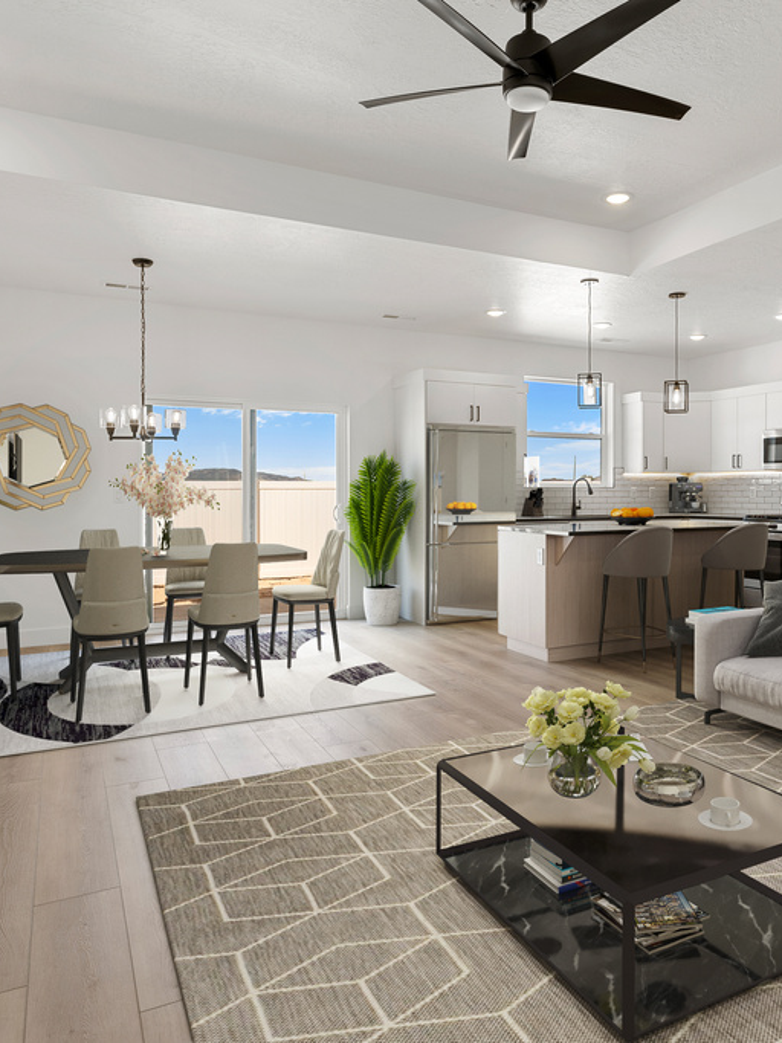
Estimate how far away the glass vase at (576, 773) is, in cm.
225.0
